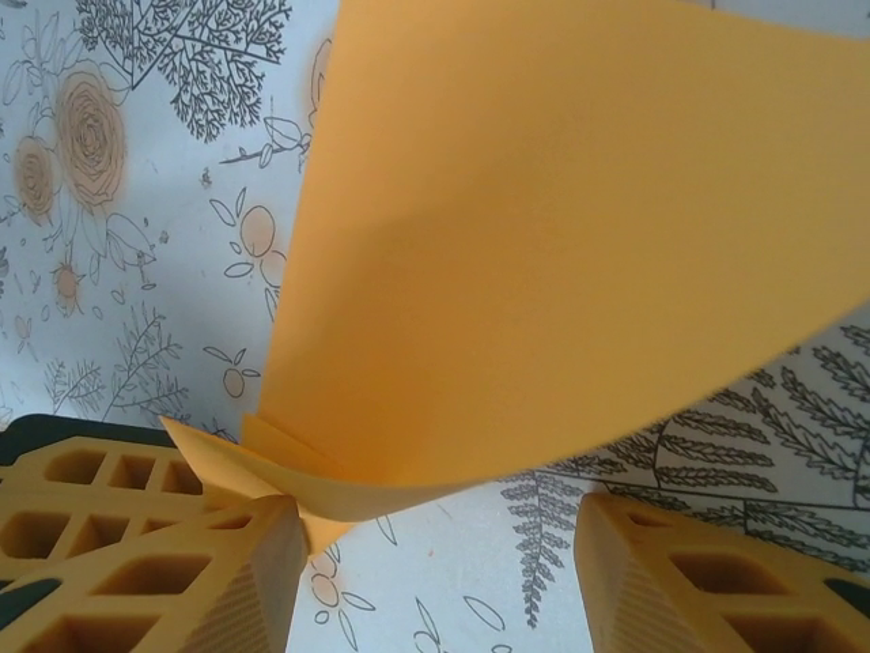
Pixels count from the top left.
Query: distance left right from fingers to the paper at 571,245 in cm? Round it. Reply in plain English.
Result: Should be 2 cm to the right.
Query: Looking down the gripper's axis, how far ahead of the tips is the paper at 571,245 in cm? Round it. Reply in plain English.
Result: 1 cm along the approach axis.
Query: To point directly at the paper at 571,245, which way does the arm need to shift in the wrist camera view, upward or downward? Reply in plain English.
Result: Looks like up.
